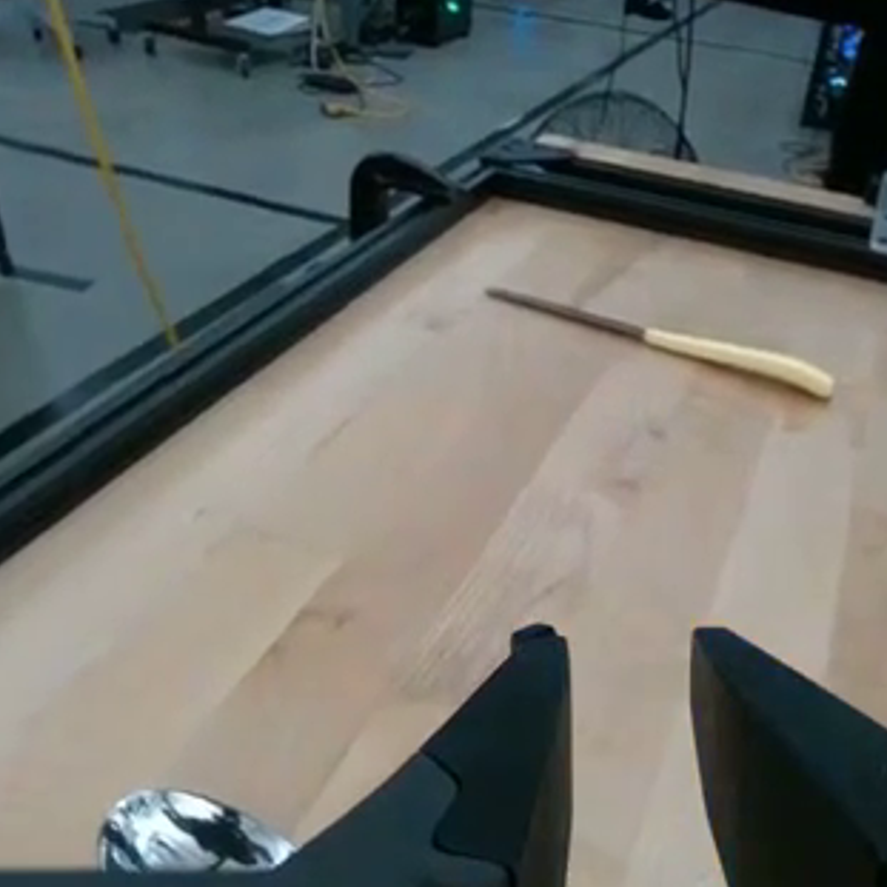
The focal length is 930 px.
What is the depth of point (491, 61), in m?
4.410
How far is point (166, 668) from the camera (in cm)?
31.7
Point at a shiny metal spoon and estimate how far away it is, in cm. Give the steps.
Location: (172, 831)
Endpoints: (101, 831), (275, 831)
Size in pixels = 275 − 101 = 174 px
Actual size ≈ 4.4 cm
Depth = focal length × actual size ÷ size in pixels = 930 × 4.4 ÷ 174 = 23.5 cm
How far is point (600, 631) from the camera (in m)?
0.350
